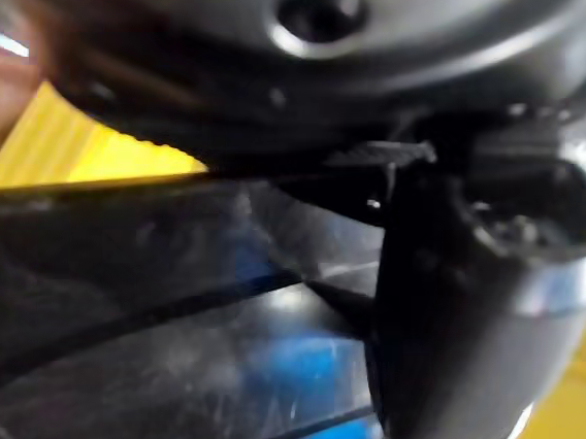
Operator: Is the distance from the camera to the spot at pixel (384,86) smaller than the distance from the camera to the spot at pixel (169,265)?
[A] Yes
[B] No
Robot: [A]
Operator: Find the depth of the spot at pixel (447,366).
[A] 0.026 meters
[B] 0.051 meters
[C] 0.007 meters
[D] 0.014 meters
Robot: [B]
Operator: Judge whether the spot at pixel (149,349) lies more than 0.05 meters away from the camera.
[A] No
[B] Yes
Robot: [B]
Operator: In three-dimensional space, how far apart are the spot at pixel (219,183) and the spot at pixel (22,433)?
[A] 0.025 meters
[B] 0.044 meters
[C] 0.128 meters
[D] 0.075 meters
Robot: [D]
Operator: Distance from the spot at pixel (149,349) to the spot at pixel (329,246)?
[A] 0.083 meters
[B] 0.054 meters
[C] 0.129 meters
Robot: [B]
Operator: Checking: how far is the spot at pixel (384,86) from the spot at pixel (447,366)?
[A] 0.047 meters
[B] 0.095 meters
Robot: [A]
